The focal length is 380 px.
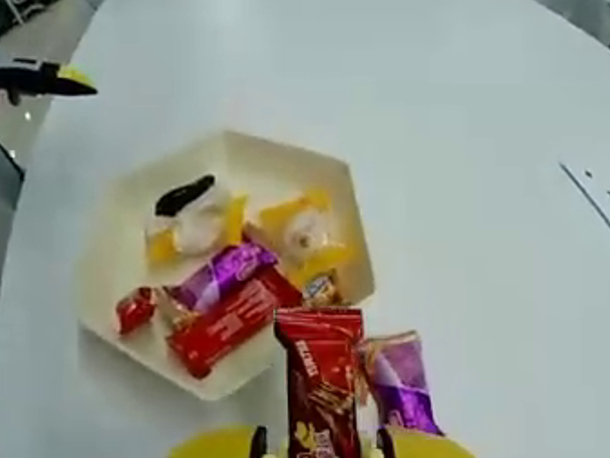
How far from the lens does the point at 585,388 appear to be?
0.201 meters

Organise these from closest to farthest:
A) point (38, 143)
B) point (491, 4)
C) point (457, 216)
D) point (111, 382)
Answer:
point (111, 382) → point (457, 216) → point (38, 143) → point (491, 4)

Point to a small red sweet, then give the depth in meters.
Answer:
[136,308], 0.223 meters

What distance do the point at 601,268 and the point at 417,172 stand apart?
19.6 cm

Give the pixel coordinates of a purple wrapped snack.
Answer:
(399, 382)

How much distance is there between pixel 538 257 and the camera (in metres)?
0.274

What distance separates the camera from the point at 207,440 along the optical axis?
3.48 inches

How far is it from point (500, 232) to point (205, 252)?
0.775 feet

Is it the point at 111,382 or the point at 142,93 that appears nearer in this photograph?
the point at 111,382

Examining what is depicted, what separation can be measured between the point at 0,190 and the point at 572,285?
0.584 meters

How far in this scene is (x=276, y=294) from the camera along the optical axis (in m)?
0.238

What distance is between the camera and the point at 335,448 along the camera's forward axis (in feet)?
0.377

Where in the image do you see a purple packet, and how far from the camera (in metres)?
(219,276), 0.240 metres

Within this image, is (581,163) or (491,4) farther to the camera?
(491,4)

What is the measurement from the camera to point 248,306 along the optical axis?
0.231 m

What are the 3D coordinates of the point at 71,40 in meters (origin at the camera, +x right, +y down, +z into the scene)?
(-2.236, -1.840, 2.839)

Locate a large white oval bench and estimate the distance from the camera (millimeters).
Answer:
(476,143), 366 millimeters

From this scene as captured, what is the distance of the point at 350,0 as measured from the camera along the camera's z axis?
66.4 cm

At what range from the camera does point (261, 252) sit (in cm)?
25.5

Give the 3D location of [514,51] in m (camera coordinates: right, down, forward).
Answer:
(0.359, -0.320, 0.545)

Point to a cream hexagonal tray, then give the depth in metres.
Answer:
(123, 243), 0.277 metres

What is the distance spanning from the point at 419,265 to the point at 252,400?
0.152 m

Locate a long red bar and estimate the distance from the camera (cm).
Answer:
[227, 330], 22.2 cm
